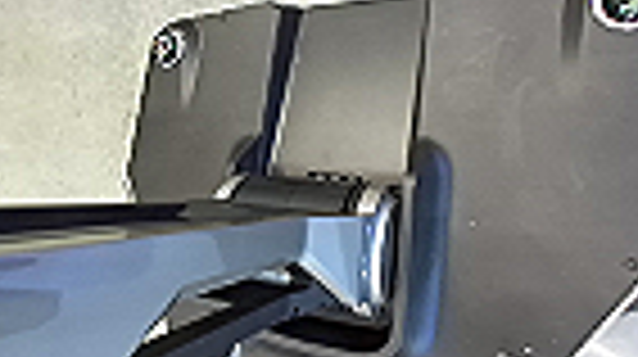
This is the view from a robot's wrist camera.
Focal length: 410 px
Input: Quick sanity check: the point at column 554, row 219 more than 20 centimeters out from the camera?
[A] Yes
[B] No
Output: [A]
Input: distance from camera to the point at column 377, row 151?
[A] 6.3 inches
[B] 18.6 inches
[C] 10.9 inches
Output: [B]
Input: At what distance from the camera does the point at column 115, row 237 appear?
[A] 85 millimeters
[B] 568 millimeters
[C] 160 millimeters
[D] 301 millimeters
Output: [C]
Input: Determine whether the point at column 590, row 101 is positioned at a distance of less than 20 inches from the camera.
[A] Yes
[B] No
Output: [A]
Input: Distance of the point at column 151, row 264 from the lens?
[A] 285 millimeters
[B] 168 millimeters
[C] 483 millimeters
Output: [B]
